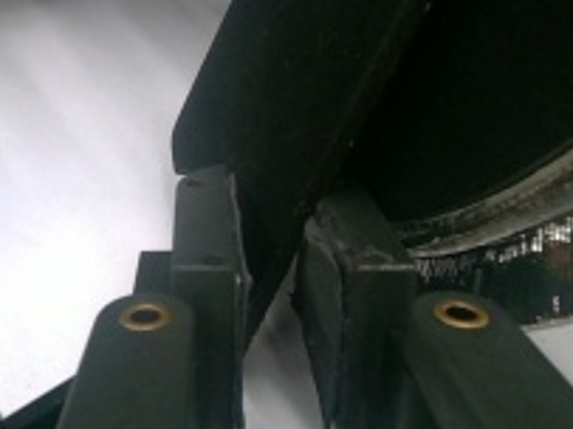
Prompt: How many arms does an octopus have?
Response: Eight arms

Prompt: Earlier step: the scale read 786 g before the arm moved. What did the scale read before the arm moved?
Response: The scale read 786 g before the arm moved.

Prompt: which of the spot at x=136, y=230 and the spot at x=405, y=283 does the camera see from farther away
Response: the spot at x=136, y=230

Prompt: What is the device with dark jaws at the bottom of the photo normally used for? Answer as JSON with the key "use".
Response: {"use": "gripping and holding objects"}

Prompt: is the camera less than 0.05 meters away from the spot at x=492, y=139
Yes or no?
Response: no

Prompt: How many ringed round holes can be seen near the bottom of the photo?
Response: Two holes

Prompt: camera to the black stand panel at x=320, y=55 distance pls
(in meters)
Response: 0.088 meters

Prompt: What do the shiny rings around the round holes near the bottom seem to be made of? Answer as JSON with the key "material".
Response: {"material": "metal"}

